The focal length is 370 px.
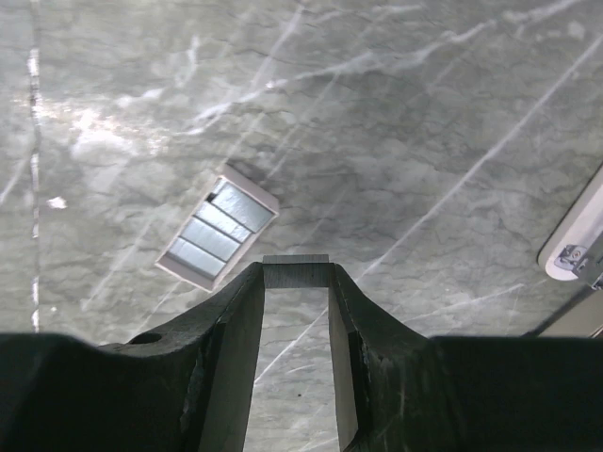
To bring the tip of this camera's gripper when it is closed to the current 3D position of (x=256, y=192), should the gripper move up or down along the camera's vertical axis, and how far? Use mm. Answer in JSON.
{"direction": "up", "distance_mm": 33}

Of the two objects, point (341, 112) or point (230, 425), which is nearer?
point (230, 425)

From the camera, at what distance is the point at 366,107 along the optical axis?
0.16m

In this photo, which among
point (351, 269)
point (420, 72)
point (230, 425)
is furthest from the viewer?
point (351, 269)

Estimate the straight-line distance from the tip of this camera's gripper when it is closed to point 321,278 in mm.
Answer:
11

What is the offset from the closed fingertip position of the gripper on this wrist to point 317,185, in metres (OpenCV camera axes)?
(0.010, -0.036, 0.022)

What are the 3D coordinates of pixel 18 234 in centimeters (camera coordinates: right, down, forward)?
(-13.0, 0.5, 16.5)

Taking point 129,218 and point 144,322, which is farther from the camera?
point 144,322

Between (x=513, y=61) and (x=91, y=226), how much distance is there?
19.7 cm

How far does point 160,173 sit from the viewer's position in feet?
0.52

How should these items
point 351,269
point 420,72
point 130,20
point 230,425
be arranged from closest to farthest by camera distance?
1. point 230,425
2. point 130,20
3. point 420,72
4. point 351,269

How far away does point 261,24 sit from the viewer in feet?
0.45

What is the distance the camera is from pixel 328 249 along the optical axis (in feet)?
0.62

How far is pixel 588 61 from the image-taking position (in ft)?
0.52

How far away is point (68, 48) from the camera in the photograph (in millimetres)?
133

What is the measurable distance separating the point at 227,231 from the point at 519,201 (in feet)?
0.48

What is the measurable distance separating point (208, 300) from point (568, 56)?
0.574 feet

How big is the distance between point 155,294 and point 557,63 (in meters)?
0.21

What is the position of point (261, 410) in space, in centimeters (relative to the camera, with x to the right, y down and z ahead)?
(-3.1, 12.3, 24.3)

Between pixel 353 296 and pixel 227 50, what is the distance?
0.10m

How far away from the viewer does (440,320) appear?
223 mm

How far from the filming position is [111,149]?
0.15 meters

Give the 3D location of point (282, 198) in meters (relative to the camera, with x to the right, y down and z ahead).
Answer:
(-0.012, -0.012, 0.172)

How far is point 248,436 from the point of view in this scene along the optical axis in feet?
0.84

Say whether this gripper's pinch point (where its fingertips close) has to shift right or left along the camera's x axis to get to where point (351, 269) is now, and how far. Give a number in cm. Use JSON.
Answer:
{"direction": "right", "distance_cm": 2.8}

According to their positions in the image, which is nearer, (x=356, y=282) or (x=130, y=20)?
(x=130, y=20)

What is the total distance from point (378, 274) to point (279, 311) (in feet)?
0.19
